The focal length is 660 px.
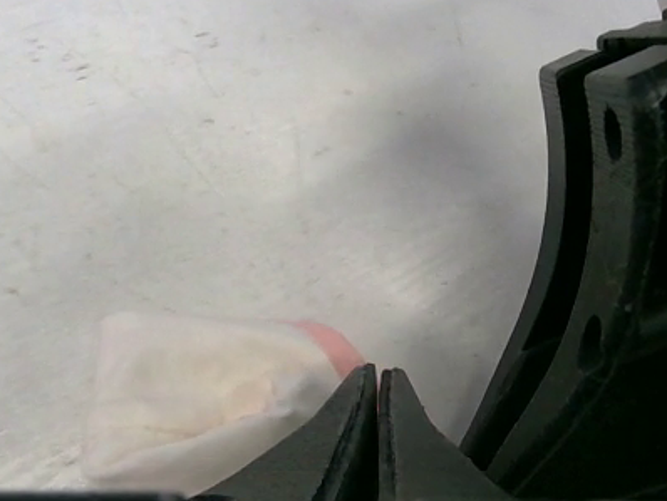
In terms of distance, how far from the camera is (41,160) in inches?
6.96

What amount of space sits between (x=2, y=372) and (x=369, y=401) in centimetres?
8.6

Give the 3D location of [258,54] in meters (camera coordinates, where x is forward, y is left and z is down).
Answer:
(0.212, 0.022, -0.060)

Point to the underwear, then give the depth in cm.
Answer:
[198,389], 16.5 cm

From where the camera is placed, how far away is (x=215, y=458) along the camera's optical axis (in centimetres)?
15.7

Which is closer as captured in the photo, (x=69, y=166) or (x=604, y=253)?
(x=604, y=253)

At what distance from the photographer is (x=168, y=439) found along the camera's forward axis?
158mm

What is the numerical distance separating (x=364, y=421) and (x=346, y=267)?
83mm

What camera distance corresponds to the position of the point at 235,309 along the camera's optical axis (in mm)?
173

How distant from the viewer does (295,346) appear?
0.571 feet

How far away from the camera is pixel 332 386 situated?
17.0cm

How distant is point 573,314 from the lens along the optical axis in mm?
109

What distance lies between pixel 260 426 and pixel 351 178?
79 mm

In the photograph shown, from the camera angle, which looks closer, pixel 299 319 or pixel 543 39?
pixel 299 319

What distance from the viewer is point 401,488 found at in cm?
7.8

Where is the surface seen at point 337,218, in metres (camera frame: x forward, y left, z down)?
(0.194, -0.002, -0.009)

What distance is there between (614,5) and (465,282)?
16.3cm
